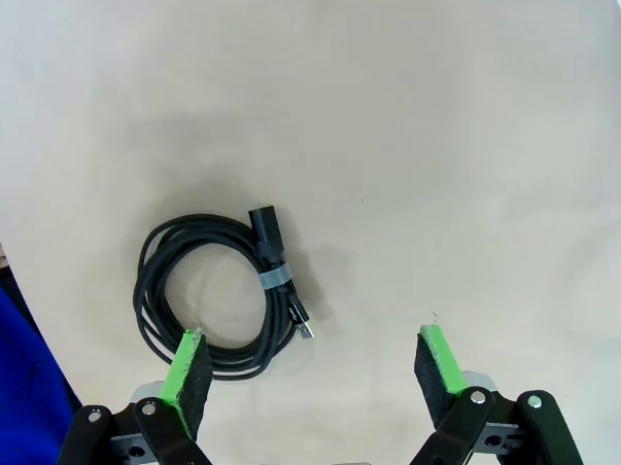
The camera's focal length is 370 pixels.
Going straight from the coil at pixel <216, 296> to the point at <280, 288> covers 6.1 centimetres.
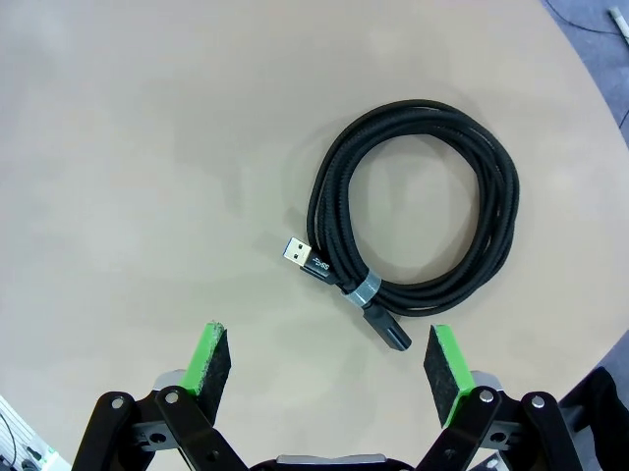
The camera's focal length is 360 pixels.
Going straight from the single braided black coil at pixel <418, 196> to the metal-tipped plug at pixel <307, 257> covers 7.4 centimetres.
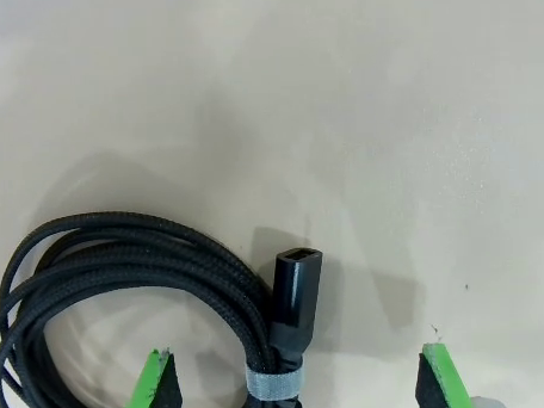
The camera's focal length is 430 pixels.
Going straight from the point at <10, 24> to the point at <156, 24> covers 5.7 centimetres.
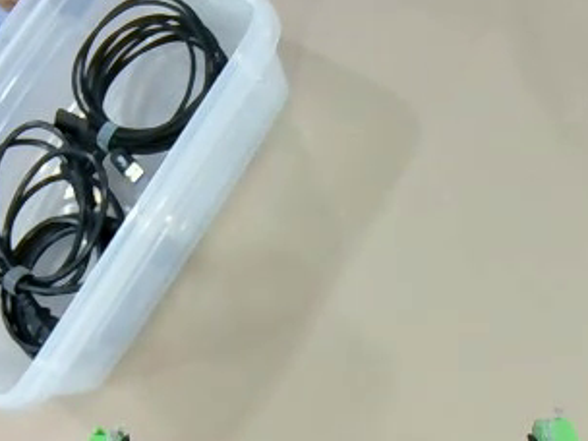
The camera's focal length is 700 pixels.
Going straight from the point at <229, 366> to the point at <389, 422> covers 12.4 centimetres.
